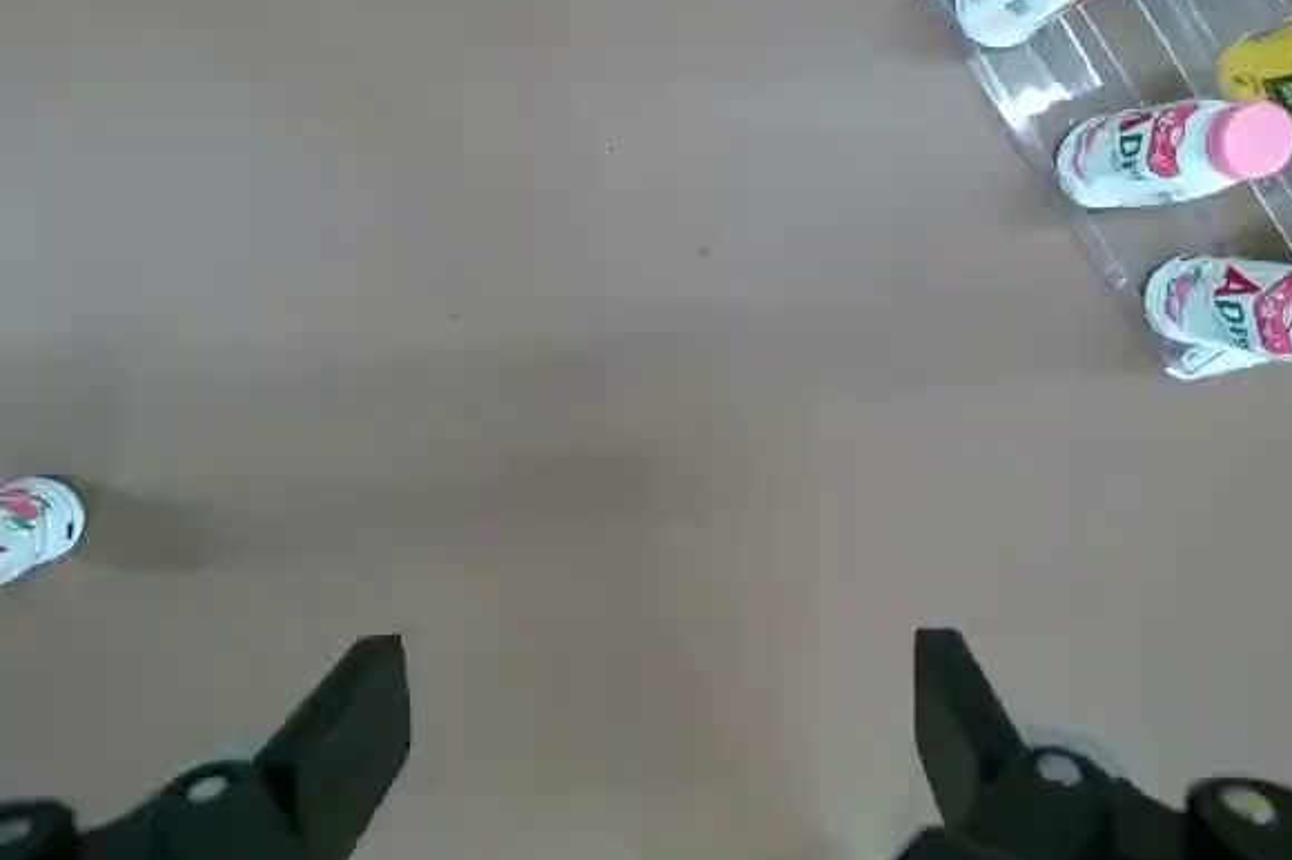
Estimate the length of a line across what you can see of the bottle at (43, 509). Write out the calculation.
True span ≈ 6.7 cm
Endpoints: (43, 475), (43, 564)
Span in pixels = 564 - 475 = 89 px
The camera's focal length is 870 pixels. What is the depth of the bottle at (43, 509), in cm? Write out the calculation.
Distance = focal length · true span / span in pixels = 870 · 6.7 / 89 = 65.5 cm
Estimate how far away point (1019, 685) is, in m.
0.693
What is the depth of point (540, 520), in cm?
67.6
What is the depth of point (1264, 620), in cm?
68.5
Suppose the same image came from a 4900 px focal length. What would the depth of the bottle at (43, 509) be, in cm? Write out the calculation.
Distance = focal length · true span / span in pixels = 4900 · 6.7 / 89 = 368.9 cm
